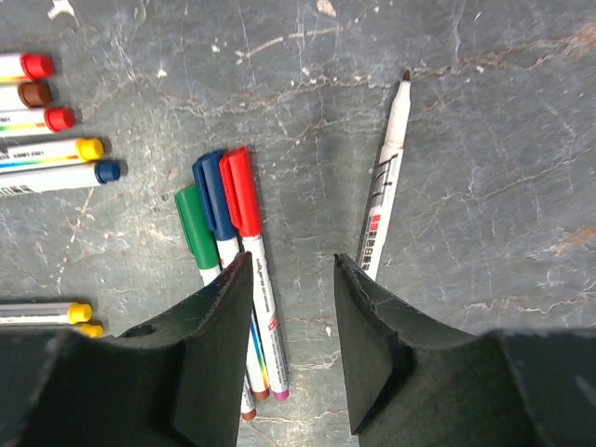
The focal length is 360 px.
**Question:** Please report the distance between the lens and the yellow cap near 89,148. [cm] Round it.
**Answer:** 16 centimetres.

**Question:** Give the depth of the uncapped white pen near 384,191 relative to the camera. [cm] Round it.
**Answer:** 17 centimetres.

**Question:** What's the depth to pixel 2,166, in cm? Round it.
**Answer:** 16 centimetres.

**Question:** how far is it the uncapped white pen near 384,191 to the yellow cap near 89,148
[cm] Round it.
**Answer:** 13 centimetres.

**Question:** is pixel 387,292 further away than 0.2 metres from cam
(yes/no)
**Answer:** No.

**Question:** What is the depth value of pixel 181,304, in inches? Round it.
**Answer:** 4 inches.

